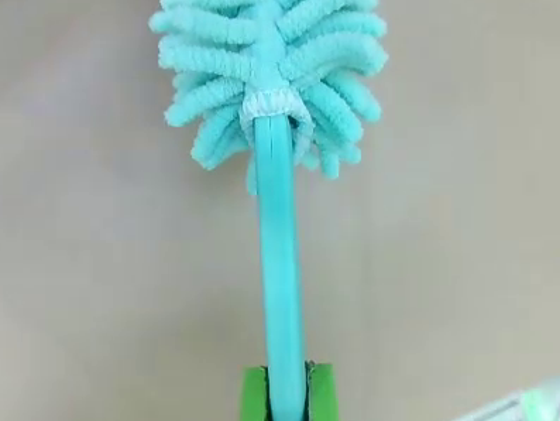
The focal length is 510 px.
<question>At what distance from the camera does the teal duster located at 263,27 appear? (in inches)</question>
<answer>4.9</answer>
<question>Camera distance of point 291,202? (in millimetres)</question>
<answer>131</answer>
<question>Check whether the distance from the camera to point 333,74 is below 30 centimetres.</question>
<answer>Yes</answer>
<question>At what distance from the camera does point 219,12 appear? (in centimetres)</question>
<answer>12.9</answer>
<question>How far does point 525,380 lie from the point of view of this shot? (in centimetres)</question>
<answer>36.7</answer>
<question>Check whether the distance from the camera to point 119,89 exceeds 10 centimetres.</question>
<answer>Yes</answer>
